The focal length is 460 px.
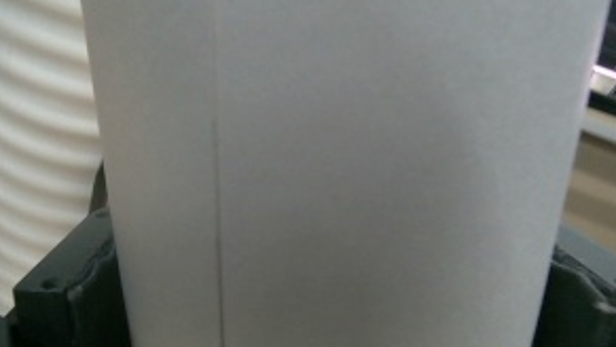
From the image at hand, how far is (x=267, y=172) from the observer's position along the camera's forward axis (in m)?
0.051

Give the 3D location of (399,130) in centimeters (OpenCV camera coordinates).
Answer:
(1.0, -0.5, 5.0)

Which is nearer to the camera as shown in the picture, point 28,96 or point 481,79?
point 481,79

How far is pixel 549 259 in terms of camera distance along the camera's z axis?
6.5 cm

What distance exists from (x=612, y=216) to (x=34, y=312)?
5.766ft

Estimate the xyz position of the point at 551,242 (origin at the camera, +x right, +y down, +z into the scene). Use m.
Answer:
(0.032, 0.009, 0.063)

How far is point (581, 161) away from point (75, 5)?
1634mm

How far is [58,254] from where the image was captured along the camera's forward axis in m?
0.070

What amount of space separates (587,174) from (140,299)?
1691 mm

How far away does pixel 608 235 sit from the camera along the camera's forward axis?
1520 millimetres

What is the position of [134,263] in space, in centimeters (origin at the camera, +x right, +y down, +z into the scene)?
(-2.4, 1.3, 6.2)

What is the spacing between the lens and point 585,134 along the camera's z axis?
147.1 centimetres

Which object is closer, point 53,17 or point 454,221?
point 454,221

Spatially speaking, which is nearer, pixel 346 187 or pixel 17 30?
pixel 346 187

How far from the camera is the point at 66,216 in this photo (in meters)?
0.182

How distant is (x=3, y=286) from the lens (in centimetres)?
19.7

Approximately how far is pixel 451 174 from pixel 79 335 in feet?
0.178

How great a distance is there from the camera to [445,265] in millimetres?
56

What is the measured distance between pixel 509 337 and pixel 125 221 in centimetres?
5.5

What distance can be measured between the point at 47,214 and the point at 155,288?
5.81 inches

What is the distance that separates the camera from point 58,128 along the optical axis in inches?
6.49
